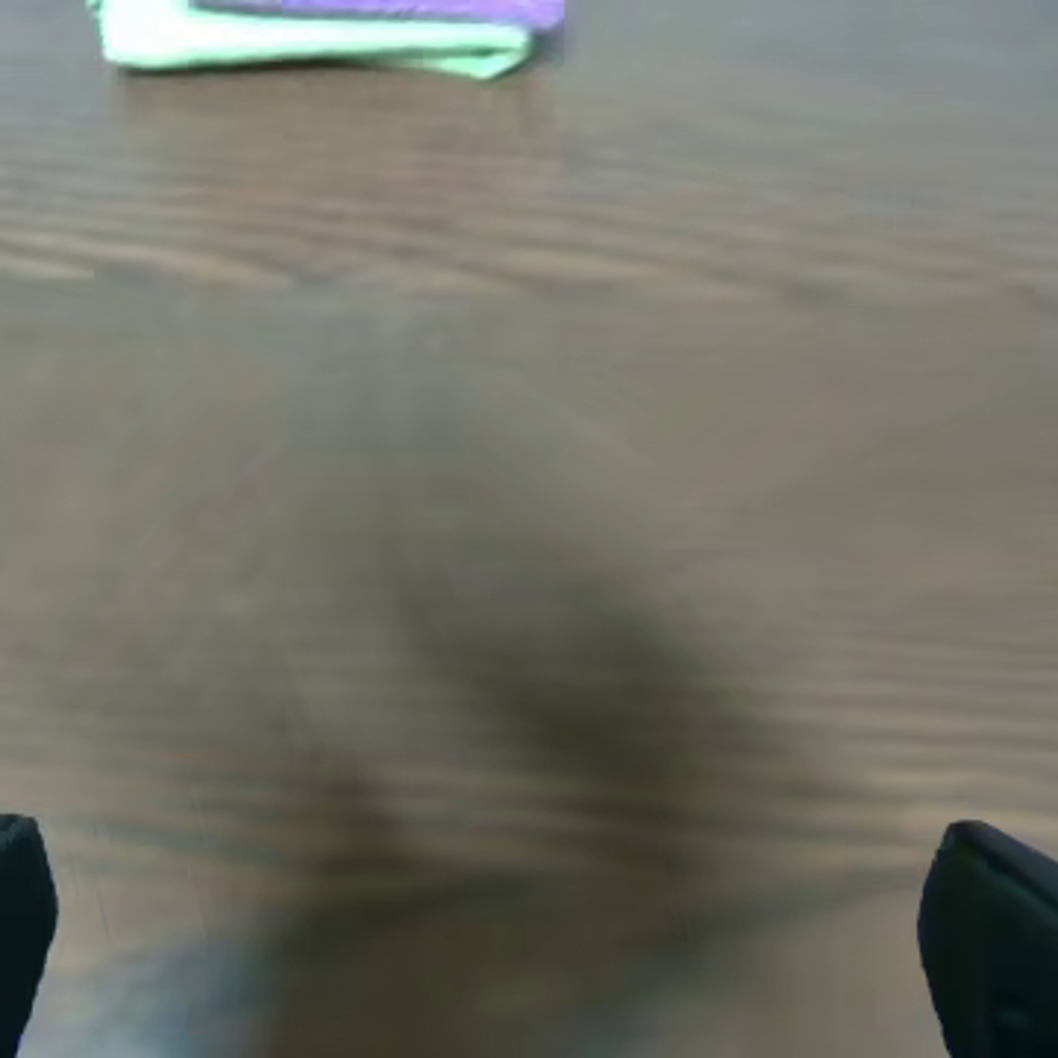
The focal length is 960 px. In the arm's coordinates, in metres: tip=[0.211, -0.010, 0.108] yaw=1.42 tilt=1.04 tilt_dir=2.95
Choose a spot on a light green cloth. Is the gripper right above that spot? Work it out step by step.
Light green cloth: pixel (486, 48)
Where the gripper would land: (427, 1015)
Gap right in the image ≈ 0.008 m
Gap up in the image ≈ 0.321 m
Image right, in the arm's axes = (cos(yaw), sin(yaw)) = (cos(1.42), sin(1.42)) = (0.150, 0.989)
Image up, in the arm's axes = (-sin(yaw), cos(yaw)) = (-0.989, 0.150)
Move = gap right · image right + gap up · image up = 0.008 · (0.150, 0.989) + 0.321 · (-0.989, 0.150) = (-0.316, 0.056) m
Goal = tip + move = (0.211, -0.010) + (-0.316, 0.056) = (-0.105, 0.046) m
Distance to move = √((-0.316)² + 0.056²) = 0.321 m
Lined up (within 0.02 m)? 0.321 ≥ 0.02, so no
